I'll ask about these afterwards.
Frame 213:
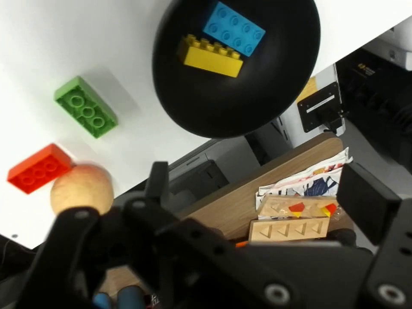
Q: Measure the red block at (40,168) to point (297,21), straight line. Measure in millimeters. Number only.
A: 321
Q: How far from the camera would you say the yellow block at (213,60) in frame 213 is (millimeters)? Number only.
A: 330
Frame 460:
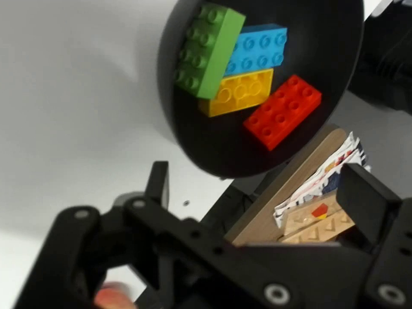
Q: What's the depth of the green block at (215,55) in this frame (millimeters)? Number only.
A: 217
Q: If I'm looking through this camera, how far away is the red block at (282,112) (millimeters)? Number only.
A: 278
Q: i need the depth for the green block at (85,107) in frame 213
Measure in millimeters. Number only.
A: 327
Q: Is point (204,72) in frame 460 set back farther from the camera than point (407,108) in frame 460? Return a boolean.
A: False
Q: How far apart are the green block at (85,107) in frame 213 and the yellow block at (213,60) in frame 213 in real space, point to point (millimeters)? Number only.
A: 142
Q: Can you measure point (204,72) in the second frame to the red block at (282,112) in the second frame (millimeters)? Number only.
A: 92
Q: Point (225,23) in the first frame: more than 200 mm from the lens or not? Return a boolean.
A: True
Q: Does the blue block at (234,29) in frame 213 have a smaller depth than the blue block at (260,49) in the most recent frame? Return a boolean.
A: False
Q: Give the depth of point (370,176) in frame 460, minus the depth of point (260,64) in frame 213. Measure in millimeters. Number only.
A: -224
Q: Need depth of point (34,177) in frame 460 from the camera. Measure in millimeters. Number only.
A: 233
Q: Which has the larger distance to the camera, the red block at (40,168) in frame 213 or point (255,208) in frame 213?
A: point (255,208) in frame 213
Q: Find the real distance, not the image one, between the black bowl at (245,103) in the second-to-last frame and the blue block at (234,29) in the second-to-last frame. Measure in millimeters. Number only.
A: 85
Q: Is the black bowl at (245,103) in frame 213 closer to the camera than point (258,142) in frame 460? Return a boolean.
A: False
